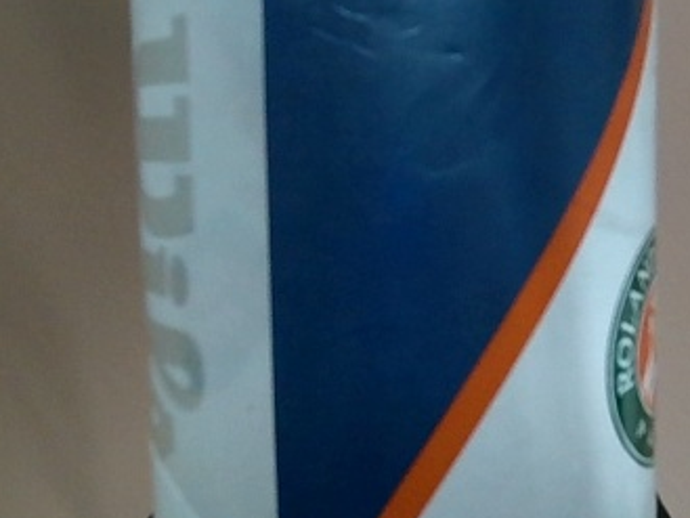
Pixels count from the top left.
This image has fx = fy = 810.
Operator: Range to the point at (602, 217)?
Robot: 9.0 centimeters or so.
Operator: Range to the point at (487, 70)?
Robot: 8.3 centimeters or so.
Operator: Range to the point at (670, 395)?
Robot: 25.9 centimeters or so.
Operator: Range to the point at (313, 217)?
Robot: 8.7 centimeters or so.
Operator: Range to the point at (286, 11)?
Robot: 8.4 centimeters or so.
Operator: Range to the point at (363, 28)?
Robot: 8.2 centimeters or so.
